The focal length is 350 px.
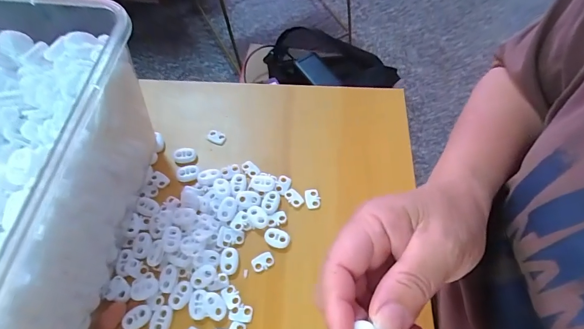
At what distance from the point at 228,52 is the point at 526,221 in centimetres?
107.6

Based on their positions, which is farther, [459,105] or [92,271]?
[459,105]

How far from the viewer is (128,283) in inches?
11.27

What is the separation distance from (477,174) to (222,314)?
21.3cm

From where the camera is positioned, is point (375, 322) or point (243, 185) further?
point (243, 185)

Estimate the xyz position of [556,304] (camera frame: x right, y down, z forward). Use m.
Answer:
(0.146, 0.077, 0.195)

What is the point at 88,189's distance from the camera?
0.23 metres

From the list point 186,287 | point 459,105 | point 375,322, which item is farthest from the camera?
point 459,105

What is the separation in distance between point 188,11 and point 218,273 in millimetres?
1191

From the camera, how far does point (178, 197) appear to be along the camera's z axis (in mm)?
328

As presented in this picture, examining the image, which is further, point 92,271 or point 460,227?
point 92,271

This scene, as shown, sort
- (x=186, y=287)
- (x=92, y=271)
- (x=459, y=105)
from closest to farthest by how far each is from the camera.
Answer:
(x=92, y=271) < (x=186, y=287) < (x=459, y=105)

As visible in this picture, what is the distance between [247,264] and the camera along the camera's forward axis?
0.978ft

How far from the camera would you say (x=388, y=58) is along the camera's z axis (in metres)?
1.13

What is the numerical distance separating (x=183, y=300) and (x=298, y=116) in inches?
9.81

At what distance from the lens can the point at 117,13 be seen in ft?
0.78

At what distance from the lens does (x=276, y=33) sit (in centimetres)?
120.0

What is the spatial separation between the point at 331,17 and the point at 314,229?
1037 mm

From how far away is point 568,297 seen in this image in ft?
0.62

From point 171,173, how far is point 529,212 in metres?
0.29

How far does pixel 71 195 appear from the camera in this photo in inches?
8.20

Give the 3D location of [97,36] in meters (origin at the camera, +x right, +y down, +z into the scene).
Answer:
(-0.142, -0.093, 0.256)

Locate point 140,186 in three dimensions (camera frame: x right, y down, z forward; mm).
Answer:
(-138, 20, 322)
